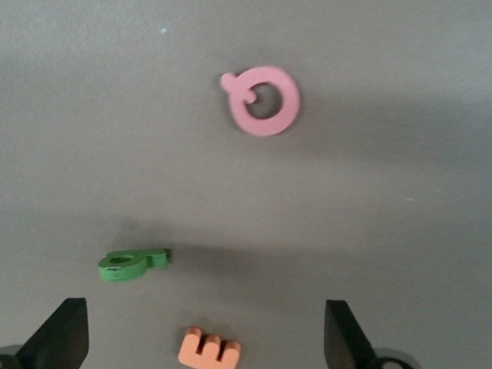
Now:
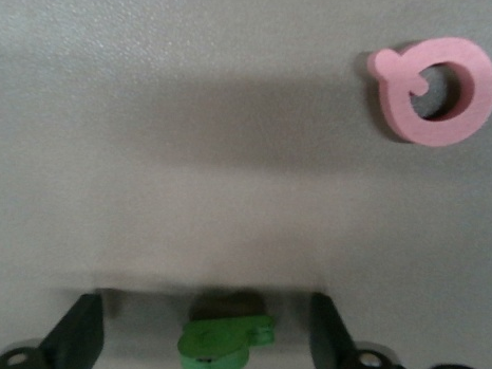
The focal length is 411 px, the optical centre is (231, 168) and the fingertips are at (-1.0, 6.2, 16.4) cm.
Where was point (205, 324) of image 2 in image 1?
[121, 252]
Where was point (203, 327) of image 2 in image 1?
[119, 253]
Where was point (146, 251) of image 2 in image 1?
[83, 201]
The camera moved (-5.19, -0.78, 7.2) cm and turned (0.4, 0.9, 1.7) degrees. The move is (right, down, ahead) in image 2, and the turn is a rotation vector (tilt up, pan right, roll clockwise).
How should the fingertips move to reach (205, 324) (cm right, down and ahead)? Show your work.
In image 1: (121, 252)
Lens distortion: small
Without the rotation = (121, 252) rotated by (-0.4, -0.9, -1.7) degrees = (116, 259)
Disparity in x = 116 - 205 = -89 px
Pixels from centre = 116 - 231 = -115 px
Depth = (focal length * move right - pixels from centre * move ahead) / disparity = (411 * (-5.19) - (-115) * 7.2) / (-89) = (-2133.09 - (-828)) / (-89) = -1305.09 / (-89) = 14.7 cm
Right of the camera = (x - centre x) * depth / focal length = (205 - 231) * 14.7 / 411 = -0.9 cm
Down from the camera = (y - centre y) * depth / focal length = (324 - 168) * 14.7 / 411 = 5.6 cm
From the fingertips = (right, down, depth) - fingertips = (-0.9, 5.6, 14.7) - (-1.0, 6.2, 16.4) = (0.1, -0.6, -1.7) cm
Between the fingers? yes
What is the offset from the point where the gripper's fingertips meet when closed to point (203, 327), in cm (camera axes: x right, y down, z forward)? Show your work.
In image 1: (119, 253)
Lens distortion: small
Without the rotation = (119, 253) rotated by (-0.4, -0.9, -1.7) degrees = (114, 260)
Disparity in x = 114 - 203 = -89 px
Pixels from centre = 114 - 231 = -117 px
Depth = (focal length * move right - pixels from centre * move ahead) / disparity = (411 * (-5.19) - (-117) * 7.2) / (-89) = (-2133.09 - (-842.4)) / (-89) = -1290.69 / (-89) = 14.5 cm
Right of the camera = (x - centre x) * depth / focal length = (203 - 231) * 14.5 / 411 = -1.0 cm
Down from the camera = (y - centre y) * depth / focal length = (327 - 168) * 14.5 / 411 = 5.6 cm
From the fingertips = (right, down, depth) - fingertips = (-1.0, 5.6, 14.5) - (-1.0, 6.2, 16.4) = (0.0, -0.6, -1.9) cm
Between the fingers? yes
